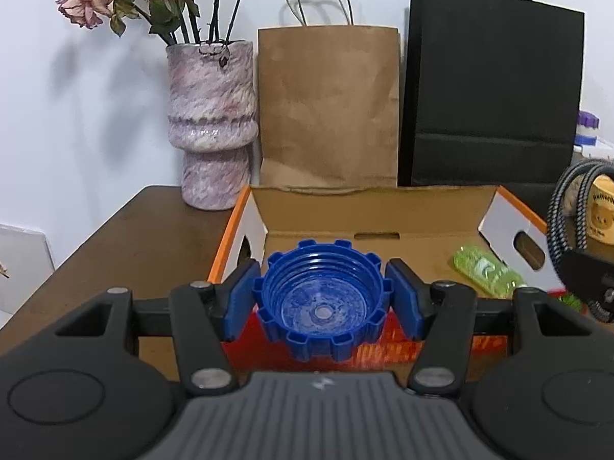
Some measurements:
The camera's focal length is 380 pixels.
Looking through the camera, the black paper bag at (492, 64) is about 463 millimeters away.
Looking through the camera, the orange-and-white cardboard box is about 485 millimeters away.
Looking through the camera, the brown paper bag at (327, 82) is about 531 millimeters away.
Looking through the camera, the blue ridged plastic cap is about 144 millimeters away.
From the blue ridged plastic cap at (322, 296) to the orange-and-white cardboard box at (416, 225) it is 362 millimeters.
